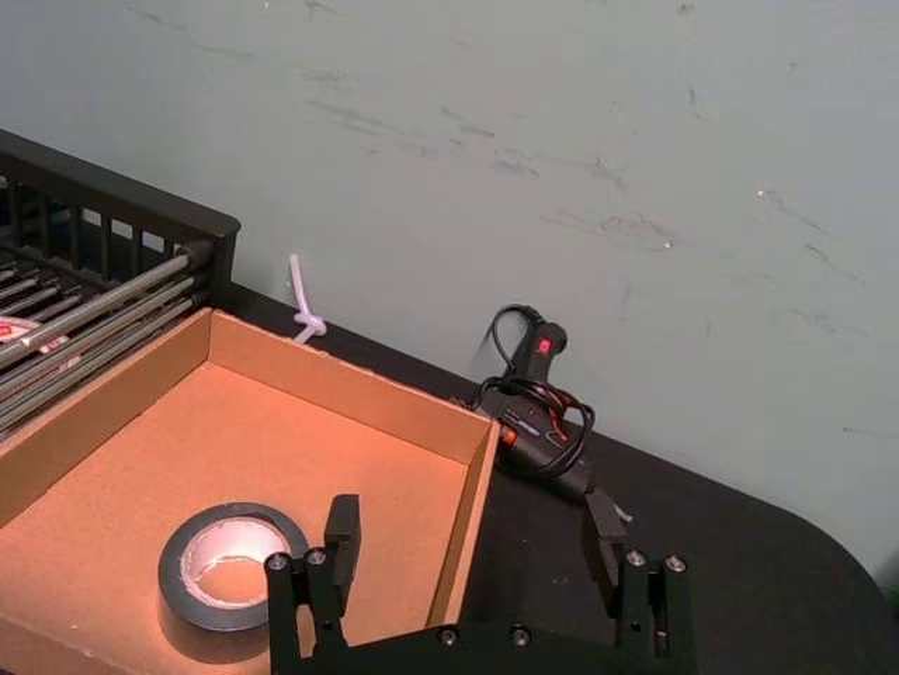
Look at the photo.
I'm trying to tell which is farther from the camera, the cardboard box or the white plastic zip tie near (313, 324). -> Farther: the white plastic zip tie
